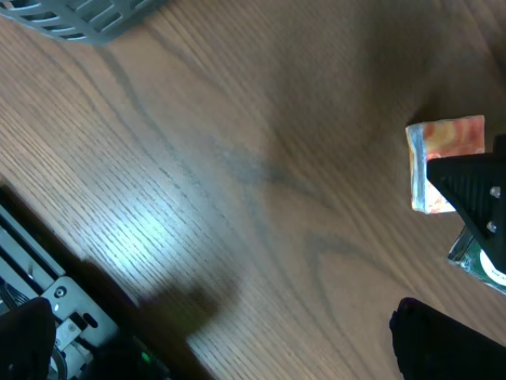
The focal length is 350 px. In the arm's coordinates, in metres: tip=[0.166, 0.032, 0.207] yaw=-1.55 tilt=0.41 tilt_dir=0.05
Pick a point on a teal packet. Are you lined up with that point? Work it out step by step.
Teal packet: at (468, 258)
Spot straight below the gripper: (222, 220)
Gap right in the picture ≈ 0.208 m
Gap up in the picture ≈ -0.027 m
Picture right, in the arm's axes = (cos(yaw), sin(yaw)) = (cos(-1.55), sin(-1.55)) = (0.021, -1.000)
Picture up, in the arm's axes = (-sin(yaw), cos(yaw)) = (1.000, 0.021)
Move = gap right · picture right + gap up · picture up = 0.208 · (0.021, -1.000) + (-0.027) · (1.000, 0.021) = (-0.023, -0.209) m
Goal = tip + move = (0.166, 0.032) + (-0.023, -0.209) = (0.143, -0.177) m
Distance to move = √((-0.023)² + (-0.209)²) = 0.210 m
Lined up (within 0.02 m)? 0.210 ≥ 0.02, so no
